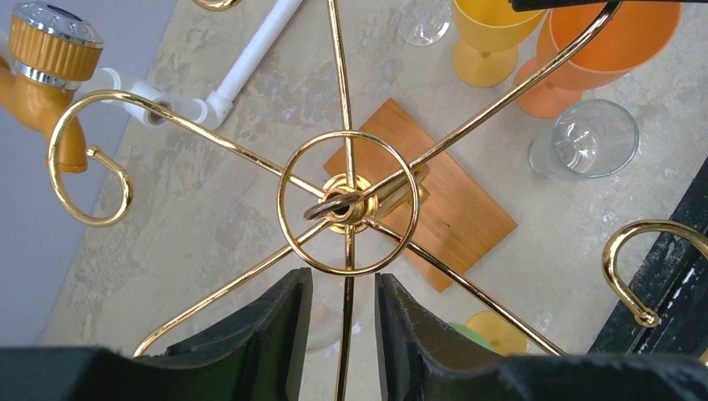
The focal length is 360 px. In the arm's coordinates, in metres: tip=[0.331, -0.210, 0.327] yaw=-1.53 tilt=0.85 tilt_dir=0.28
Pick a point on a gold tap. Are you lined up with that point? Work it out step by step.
Gold tap: pixel (55, 43)
Where the gripper would land, going straight down: (416, 217)
Gap right in the picture ≈ -0.156 m
Gap up in the picture ≈ 0.104 m
Picture right, in the arm's axes = (cos(yaw), sin(yaw)) = (cos(-1.53), sin(-1.53)) = (0.041, -0.999)
Picture up, in the arm's axes = (-sin(yaw), cos(yaw)) = (0.999, 0.041)
Move = gap right × picture right + gap up × picture up = -0.156 × (0.041, -0.999) + 0.104 × (0.999, 0.041) = (0.097, 0.160) m
Target = tip + move = (0.331, -0.210) + (0.097, 0.160) = (0.428, -0.050) m
Length of the move = √(0.097² + 0.160²) = 0.187 m
Lined up (within 0.02 m)? 0.187 ≥ 0.02, so no
